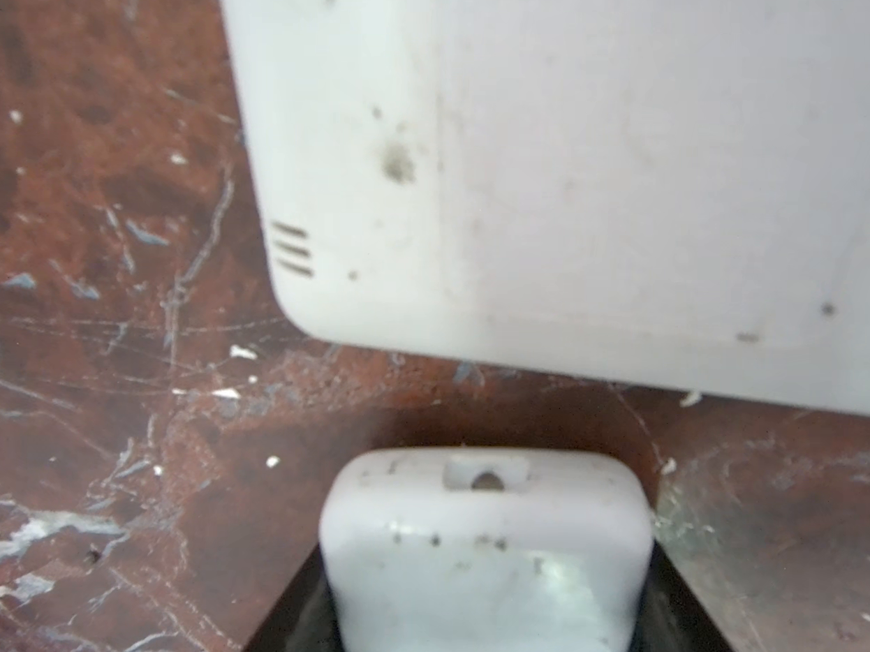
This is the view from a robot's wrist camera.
**From fingertips to the broad white plastic slab at (484,586), what's the distance? No need to be exact. Tell me briefly.**
2cm from the fingertips.

